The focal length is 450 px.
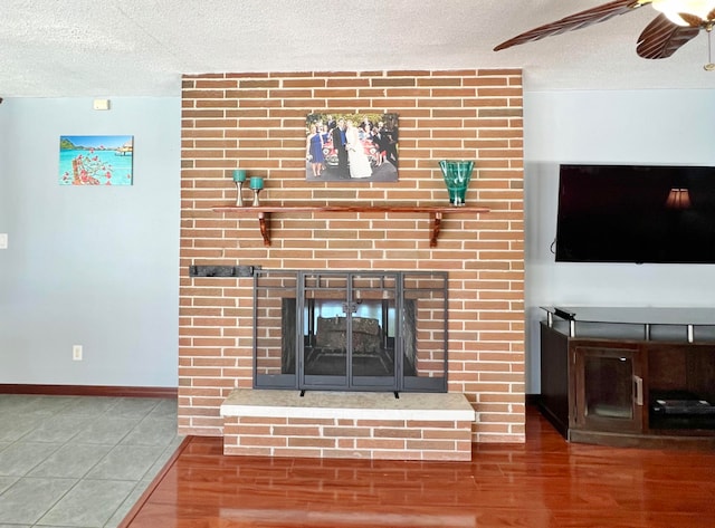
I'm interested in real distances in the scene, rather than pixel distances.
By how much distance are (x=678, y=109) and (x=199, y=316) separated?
3.37 metres

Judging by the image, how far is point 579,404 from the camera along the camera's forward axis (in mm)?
2557

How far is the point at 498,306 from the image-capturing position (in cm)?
259

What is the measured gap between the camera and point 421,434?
7.71 ft

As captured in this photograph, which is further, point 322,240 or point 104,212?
point 104,212

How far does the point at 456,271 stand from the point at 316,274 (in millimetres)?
807

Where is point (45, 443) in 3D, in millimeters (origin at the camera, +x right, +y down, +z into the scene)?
(-1740, 1002, 2516)

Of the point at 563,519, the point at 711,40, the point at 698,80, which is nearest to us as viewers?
the point at 563,519

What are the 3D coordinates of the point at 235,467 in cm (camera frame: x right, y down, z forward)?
(-61, 102, 226)

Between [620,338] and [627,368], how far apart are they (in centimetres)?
19

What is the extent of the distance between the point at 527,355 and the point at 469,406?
968mm

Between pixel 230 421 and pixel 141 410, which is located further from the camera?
pixel 141 410

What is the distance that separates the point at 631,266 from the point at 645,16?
1.63m

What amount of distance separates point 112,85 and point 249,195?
126 cm

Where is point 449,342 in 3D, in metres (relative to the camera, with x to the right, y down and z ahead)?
(0.53, 0.45, 2.61)

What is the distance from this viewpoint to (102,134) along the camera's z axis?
3.21 m

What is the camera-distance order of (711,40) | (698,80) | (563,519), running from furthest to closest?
1. (698,80)
2. (711,40)
3. (563,519)

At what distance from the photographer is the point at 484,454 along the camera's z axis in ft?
7.96

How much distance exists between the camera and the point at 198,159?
8.64 ft

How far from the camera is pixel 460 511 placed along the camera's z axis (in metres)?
1.90

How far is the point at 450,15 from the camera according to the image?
1.96 meters

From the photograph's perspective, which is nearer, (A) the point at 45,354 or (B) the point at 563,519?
(B) the point at 563,519

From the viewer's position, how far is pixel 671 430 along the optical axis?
2.49 m
